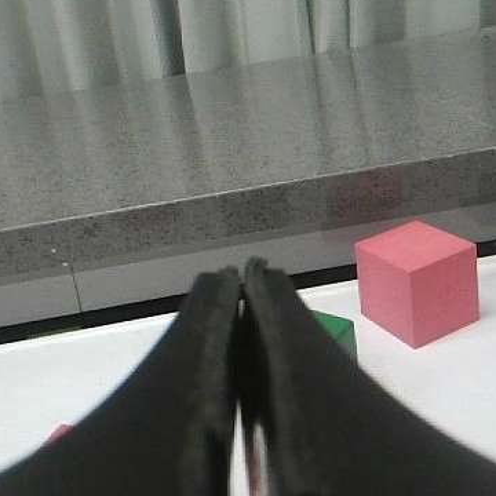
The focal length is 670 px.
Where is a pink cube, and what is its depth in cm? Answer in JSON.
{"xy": [418, 270], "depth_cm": 45.5}
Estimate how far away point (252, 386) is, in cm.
10.0
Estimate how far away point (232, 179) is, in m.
0.571
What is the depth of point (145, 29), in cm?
111.2
